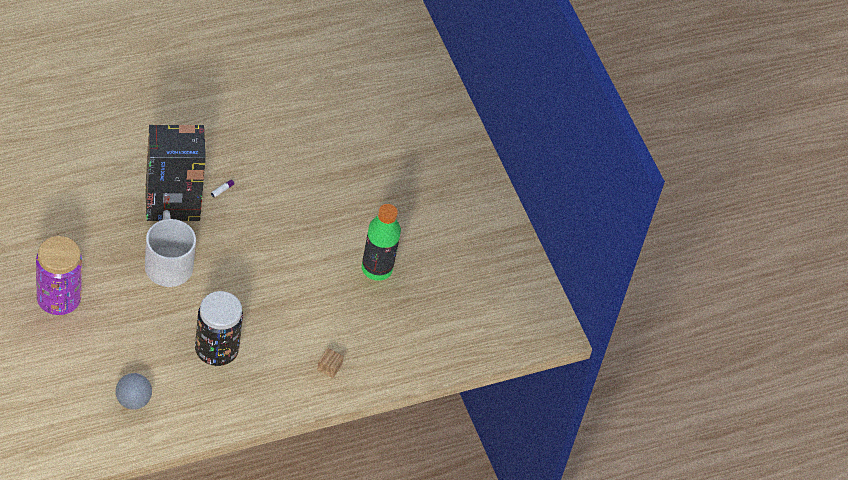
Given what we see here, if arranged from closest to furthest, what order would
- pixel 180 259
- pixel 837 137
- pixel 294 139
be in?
pixel 180 259 → pixel 294 139 → pixel 837 137

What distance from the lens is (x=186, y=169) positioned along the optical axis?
382.1cm

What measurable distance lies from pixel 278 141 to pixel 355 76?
203 mm

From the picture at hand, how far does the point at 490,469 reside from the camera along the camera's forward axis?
14.787 feet

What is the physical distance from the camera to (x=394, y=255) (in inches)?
152.63

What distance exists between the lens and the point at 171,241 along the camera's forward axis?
388.3cm

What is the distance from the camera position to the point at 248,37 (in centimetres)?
418.2

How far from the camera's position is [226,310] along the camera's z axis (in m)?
3.699

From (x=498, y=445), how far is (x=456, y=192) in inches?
24.52

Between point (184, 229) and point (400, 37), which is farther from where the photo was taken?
point (400, 37)

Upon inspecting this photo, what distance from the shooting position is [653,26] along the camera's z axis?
5217mm

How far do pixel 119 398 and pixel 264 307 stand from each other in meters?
0.306

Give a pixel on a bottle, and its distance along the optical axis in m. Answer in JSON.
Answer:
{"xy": [381, 244], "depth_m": 3.833}

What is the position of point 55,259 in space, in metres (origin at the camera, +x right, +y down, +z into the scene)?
(-0.572, 0.030, 3.702)

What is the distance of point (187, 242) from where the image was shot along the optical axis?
3.865 m

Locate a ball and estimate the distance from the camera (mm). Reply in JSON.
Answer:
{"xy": [133, 391], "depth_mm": 3671}

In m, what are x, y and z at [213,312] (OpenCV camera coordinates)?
(-0.326, 0.112, 3.694)

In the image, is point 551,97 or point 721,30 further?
point 721,30

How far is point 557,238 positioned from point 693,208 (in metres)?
1.068
